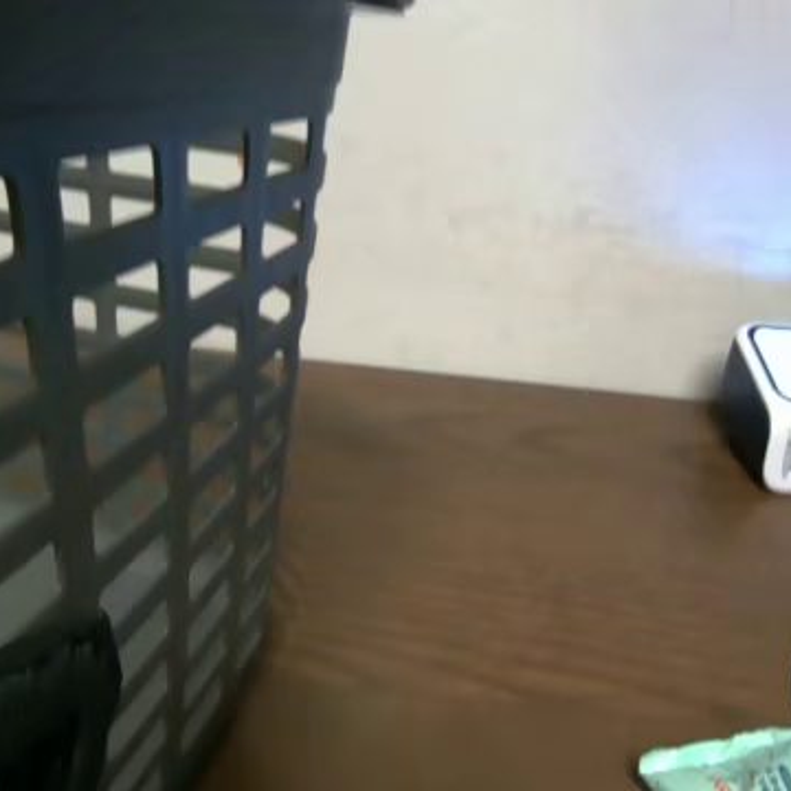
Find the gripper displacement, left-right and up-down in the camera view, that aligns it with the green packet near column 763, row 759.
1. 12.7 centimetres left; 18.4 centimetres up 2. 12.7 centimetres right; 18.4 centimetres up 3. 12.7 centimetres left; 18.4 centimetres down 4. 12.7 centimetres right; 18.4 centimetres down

4. 12.7 centimetres right; 18.4 centimetres down

